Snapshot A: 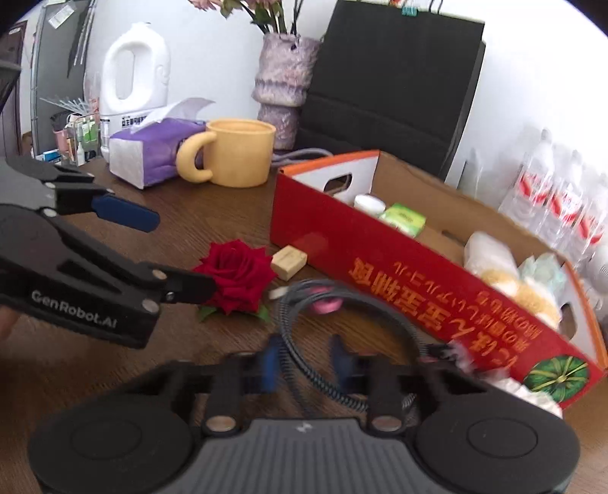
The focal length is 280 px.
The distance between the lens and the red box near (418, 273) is 19.1cm.
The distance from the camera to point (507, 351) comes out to 16.8cm.
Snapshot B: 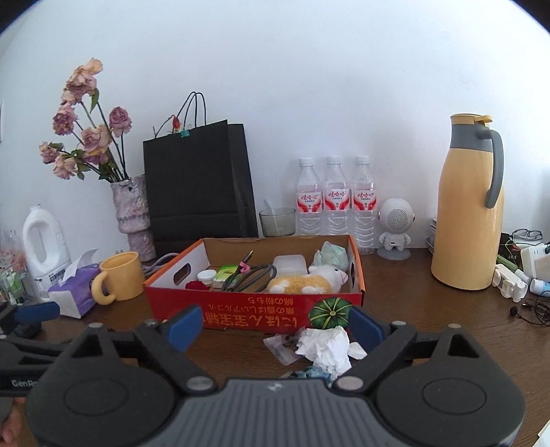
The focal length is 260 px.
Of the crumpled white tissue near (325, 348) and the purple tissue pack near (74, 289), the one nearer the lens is the crumpled white tissue.
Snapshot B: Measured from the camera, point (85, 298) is 41.5cm away.
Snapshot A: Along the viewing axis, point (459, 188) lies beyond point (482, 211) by 7.7cm.
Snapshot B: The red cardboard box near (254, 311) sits 33.9cm from the camera.
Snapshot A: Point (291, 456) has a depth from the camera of 4.6cm.
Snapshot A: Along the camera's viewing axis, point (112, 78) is 27.6cm out.
